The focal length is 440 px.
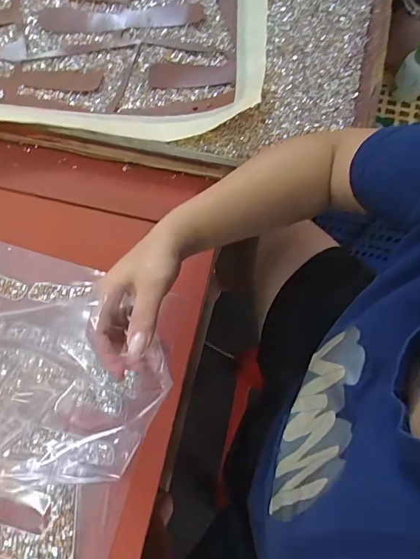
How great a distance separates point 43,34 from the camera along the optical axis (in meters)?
0.59

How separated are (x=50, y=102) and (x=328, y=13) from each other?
1.290ft

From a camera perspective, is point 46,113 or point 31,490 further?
point 46,113

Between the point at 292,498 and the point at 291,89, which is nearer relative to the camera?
the point at 292,498

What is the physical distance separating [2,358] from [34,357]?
1.42 inches

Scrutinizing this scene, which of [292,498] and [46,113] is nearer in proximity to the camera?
[292,498]

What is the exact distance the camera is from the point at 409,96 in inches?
34.62

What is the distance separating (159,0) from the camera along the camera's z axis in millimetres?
604

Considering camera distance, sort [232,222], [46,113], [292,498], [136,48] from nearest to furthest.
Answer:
[292,498] → [232,222] → [46,113] → [136,48]

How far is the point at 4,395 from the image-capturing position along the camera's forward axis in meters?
0.49

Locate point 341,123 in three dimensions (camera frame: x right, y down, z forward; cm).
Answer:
(17.0, -20.3, 57.0)

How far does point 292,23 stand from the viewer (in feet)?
1.94

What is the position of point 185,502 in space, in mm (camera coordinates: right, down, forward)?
(-62, 548, 1129)

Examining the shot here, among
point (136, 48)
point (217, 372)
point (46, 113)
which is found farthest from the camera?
point (217, 372)

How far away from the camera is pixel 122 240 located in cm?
53.6

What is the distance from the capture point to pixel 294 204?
0.45 m

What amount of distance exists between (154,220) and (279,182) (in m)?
0.17

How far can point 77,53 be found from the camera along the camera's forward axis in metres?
0.59

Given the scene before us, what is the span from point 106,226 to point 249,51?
0.30 meters

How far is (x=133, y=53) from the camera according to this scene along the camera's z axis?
0.59 meters

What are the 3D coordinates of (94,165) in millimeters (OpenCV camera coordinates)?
(-149, -148, 559)

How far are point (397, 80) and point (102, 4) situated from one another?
56.8 cm

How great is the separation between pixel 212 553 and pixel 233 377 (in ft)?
1.91
